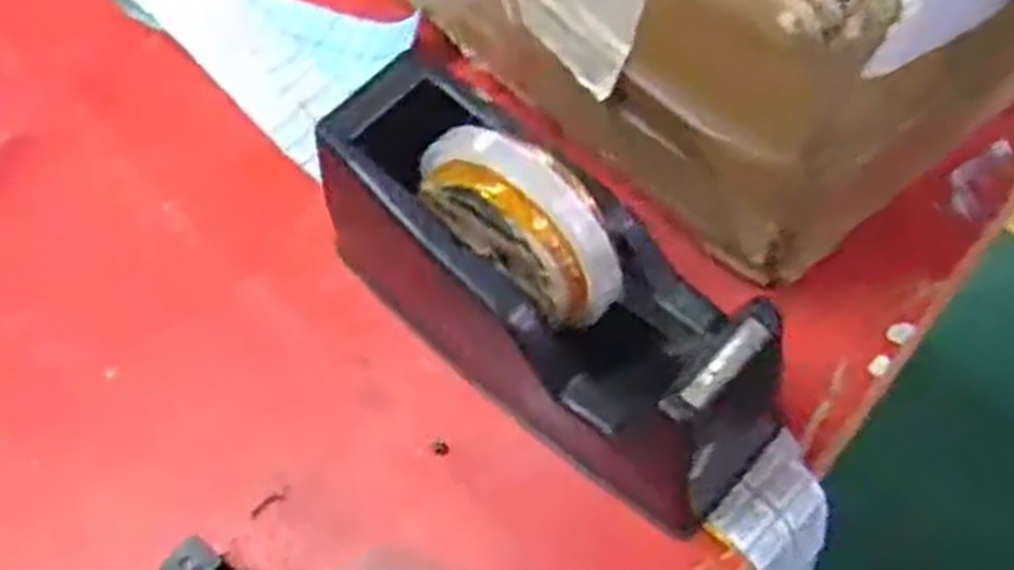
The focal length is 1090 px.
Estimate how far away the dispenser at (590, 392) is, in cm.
42.7
